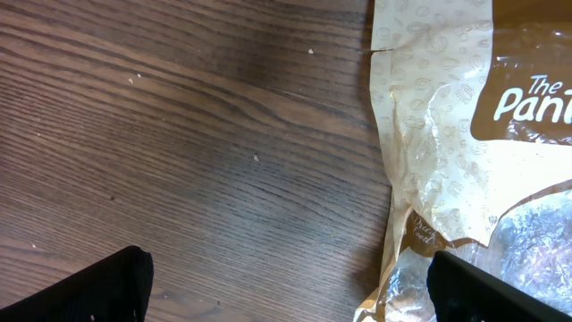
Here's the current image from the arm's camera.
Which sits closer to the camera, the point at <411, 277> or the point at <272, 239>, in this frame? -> The point at <411, 277>.
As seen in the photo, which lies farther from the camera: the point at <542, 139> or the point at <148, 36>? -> The point at <148, 36>.
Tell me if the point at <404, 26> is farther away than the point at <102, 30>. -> No.
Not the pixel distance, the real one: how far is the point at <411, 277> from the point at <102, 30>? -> Around 20.5 centimeters.
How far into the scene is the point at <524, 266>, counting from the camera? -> Around 13.1 centimeters.
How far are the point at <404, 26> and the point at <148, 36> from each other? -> Around 12.3 centimeters.
